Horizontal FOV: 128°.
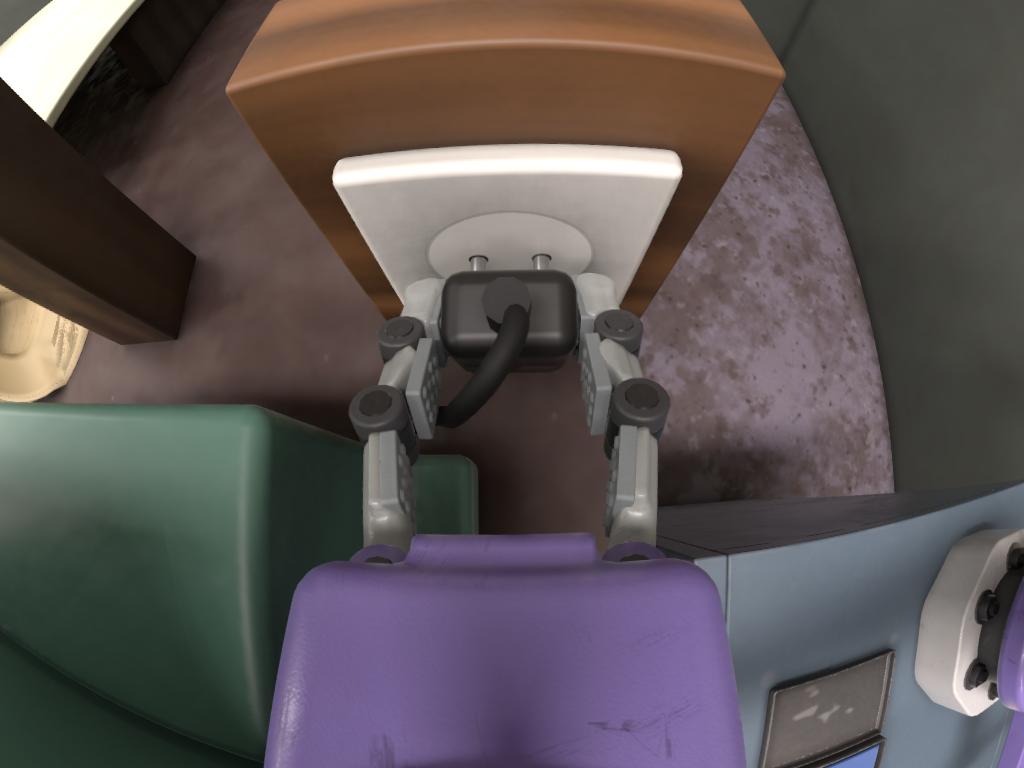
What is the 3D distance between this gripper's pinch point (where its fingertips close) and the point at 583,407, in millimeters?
135

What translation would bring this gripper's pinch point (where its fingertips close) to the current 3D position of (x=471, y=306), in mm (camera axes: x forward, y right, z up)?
(-17, -10, 3)

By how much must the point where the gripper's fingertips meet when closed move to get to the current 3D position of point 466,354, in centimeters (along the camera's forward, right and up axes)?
(-1.5, -1.1, -0.9)

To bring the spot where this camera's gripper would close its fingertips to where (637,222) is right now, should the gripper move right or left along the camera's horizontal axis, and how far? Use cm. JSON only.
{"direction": "right", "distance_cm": 3.4}

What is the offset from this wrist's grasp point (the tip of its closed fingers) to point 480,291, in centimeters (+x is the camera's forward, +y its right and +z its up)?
(-1.6, -0.7, 0.7)

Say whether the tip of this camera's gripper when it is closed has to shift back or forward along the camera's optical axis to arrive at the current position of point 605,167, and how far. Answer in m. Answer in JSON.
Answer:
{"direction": "back", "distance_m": 0.036}

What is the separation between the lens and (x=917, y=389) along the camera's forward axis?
83.8 cm

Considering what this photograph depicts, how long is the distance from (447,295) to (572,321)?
32mm

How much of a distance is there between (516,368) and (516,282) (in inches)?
1.59

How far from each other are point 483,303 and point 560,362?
0.037 metres

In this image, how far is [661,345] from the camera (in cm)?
101.4

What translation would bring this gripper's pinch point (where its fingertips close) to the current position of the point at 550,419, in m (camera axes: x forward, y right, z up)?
(0.124, 0.022, -0.036)

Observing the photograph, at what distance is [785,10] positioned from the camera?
982mm

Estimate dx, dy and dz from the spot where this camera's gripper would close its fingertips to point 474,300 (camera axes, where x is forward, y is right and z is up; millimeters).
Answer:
(-16, -9, 4)

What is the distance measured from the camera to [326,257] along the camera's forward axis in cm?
28.2

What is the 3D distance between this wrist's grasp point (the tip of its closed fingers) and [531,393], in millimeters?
130

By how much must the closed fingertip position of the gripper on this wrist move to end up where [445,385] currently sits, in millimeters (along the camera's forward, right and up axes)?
(130, -38, -18)

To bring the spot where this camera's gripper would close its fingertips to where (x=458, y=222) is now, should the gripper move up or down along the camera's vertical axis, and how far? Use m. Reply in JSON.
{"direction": "up", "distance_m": 0.025}

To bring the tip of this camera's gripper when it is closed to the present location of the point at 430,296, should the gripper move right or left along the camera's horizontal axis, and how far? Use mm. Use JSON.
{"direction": "left", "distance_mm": 22}

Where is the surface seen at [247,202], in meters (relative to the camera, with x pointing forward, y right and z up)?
(0.297, -0.207, 0.142)
